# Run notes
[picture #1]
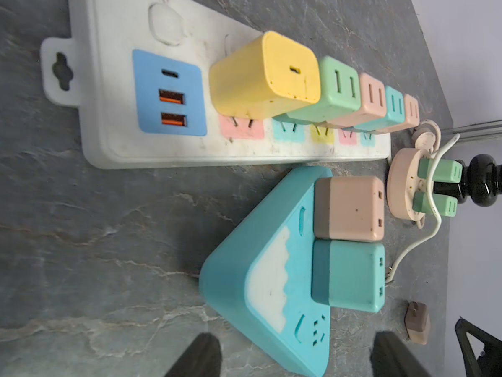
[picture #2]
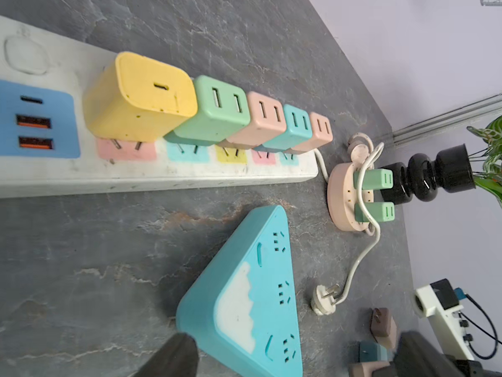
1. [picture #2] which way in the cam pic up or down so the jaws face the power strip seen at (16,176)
up
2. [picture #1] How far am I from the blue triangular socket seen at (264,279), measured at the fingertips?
51 millimetres
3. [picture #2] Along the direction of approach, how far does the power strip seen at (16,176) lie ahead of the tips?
51 millimetres
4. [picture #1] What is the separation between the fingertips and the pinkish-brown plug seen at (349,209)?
106 millimetres
